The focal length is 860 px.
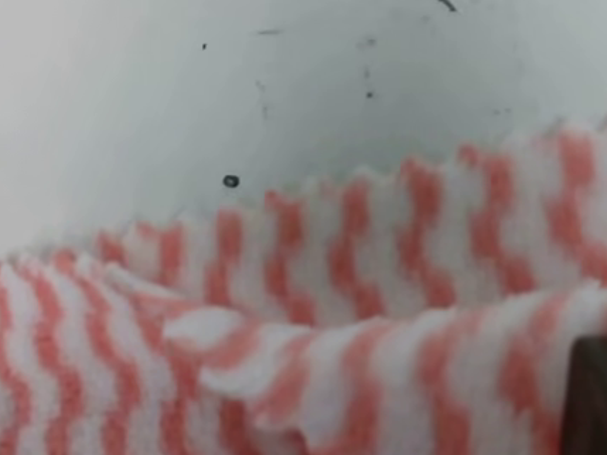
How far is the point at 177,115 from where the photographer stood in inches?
7.84

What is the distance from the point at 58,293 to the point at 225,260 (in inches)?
1.40

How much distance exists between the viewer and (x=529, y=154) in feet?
0.531

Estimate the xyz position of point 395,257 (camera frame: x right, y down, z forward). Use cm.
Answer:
(1.8, 0.6, 16.6)

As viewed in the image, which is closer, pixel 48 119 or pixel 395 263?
pixel 395 263

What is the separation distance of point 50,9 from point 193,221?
0.237 feet

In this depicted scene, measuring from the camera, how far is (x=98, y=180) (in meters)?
0.203

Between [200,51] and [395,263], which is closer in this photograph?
[395,263]

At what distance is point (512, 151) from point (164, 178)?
0.078m

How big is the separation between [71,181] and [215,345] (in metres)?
0.067

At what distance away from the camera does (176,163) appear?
0.197 m

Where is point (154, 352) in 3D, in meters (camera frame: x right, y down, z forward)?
(-0.029, 0.024, 0.168)

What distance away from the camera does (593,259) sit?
0.147m

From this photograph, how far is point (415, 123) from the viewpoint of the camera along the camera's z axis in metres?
0.178

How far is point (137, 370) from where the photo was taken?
16.8cm

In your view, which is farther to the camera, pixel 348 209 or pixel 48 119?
pixel 48 119

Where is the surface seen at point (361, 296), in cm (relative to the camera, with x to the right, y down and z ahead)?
(1.1, 1.3, 16.8)

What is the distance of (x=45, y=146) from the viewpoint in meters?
0.210

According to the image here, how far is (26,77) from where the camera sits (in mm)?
217

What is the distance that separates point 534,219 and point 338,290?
0.042m
